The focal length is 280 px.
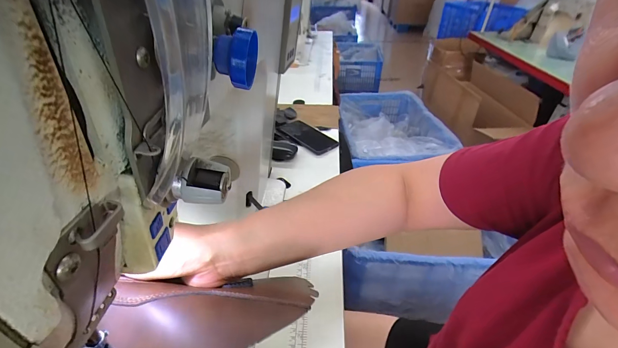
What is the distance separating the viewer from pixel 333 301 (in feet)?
1.31

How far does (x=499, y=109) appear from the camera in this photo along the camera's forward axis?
4.818 feet

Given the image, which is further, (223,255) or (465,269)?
(465,269)

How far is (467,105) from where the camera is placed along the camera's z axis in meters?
1.49

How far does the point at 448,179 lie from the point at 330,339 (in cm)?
25.3

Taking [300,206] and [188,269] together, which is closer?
[188,269]

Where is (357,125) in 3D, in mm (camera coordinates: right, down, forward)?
(274, -274, 1599)

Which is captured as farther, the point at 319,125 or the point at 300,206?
the point at 319,125

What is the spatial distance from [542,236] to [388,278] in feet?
1.86

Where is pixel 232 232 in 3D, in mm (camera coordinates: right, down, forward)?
(-63, 48, 231)

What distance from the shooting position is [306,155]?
2.322 ft

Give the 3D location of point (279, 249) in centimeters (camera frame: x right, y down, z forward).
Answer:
(-2.7, 7.0, 25.9)

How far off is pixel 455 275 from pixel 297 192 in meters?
0.42

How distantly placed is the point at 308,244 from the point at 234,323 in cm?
10.5

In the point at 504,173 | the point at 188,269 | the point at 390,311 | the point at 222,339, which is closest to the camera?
the point at 222,339

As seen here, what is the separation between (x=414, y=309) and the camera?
72.4 centimetres

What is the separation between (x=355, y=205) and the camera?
292mm

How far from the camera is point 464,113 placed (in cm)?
150.2

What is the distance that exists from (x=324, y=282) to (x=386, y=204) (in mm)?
175

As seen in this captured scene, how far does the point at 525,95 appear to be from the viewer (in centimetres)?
154.8

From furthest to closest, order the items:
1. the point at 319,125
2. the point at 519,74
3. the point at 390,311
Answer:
the point at 519,74, the point at 319,125, the point at 390,311

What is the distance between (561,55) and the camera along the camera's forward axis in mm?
1367

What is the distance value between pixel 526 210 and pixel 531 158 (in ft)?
0.15
